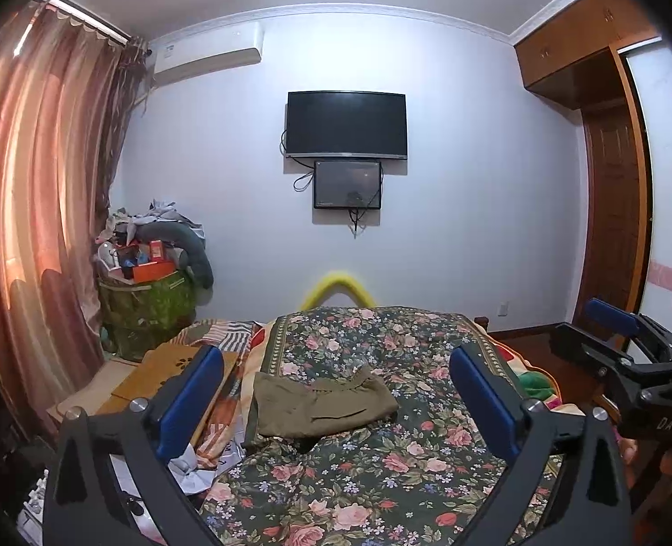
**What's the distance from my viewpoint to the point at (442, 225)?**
169.3 cm

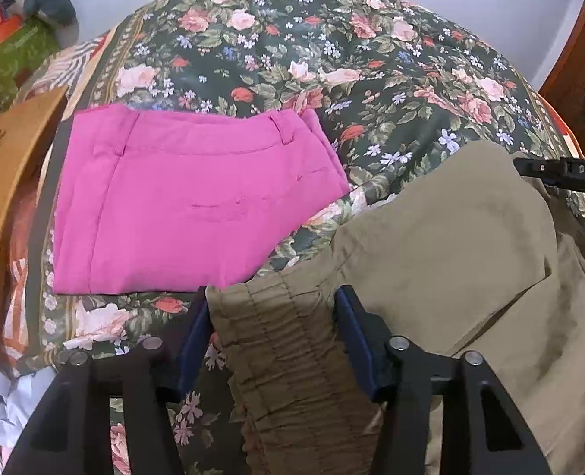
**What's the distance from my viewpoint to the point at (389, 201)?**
13.0 cm

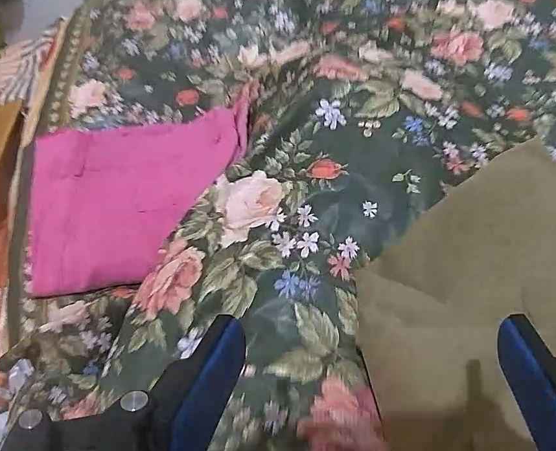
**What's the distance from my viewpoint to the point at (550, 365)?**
7.2 cm

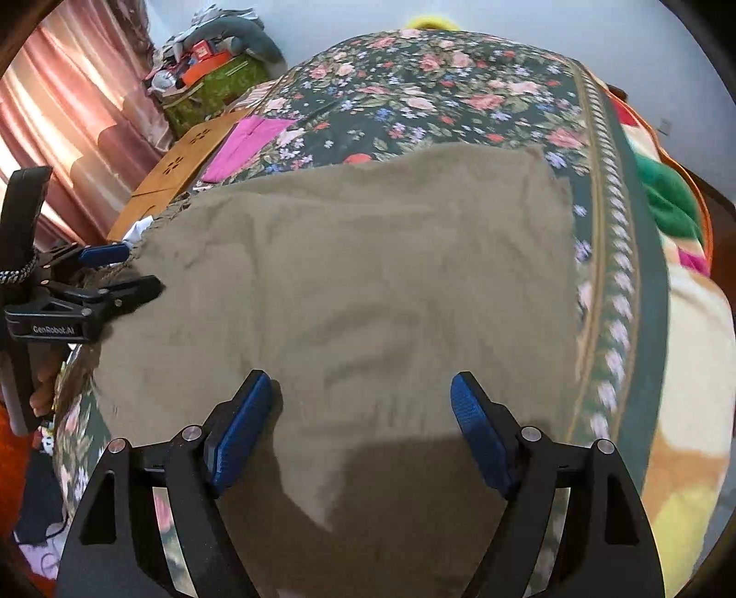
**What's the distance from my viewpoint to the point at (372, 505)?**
9.2 cm

